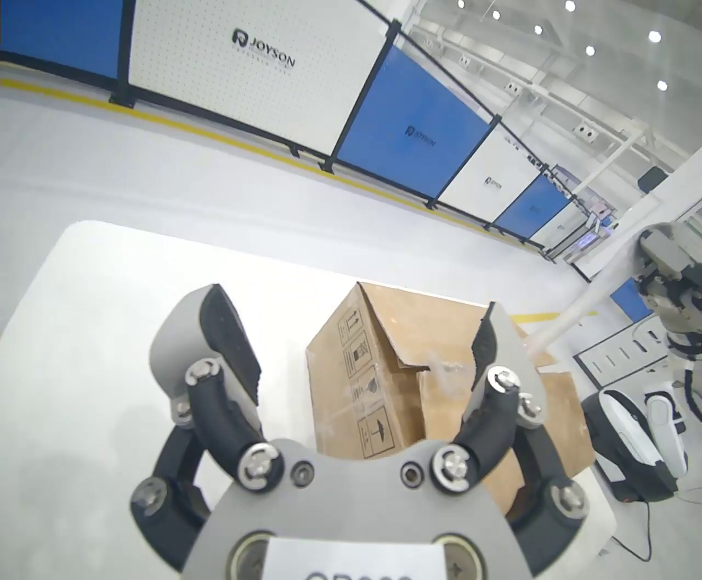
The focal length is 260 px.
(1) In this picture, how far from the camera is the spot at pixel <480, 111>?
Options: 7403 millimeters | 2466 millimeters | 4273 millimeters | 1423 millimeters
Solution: 2466 millimeters
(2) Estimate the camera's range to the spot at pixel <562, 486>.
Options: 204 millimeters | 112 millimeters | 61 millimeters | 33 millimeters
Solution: 61 millimeters
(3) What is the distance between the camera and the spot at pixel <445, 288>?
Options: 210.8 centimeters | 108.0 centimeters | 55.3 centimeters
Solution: 210.8 centimeters
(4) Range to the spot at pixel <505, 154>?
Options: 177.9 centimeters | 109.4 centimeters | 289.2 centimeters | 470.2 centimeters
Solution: 289.2 centimeters
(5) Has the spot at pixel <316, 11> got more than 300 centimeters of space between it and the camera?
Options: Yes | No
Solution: No
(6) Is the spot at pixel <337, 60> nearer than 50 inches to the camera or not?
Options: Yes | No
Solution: No
